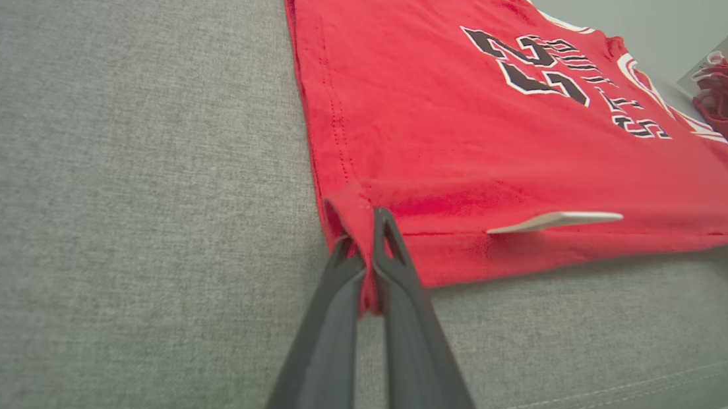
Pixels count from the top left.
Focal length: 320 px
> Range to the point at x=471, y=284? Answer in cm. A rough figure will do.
15
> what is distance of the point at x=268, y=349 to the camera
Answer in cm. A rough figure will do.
11
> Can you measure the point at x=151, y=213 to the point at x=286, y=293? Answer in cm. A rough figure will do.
6
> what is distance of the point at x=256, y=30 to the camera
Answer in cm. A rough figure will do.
18
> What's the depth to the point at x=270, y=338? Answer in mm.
112
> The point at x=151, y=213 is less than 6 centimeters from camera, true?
No.
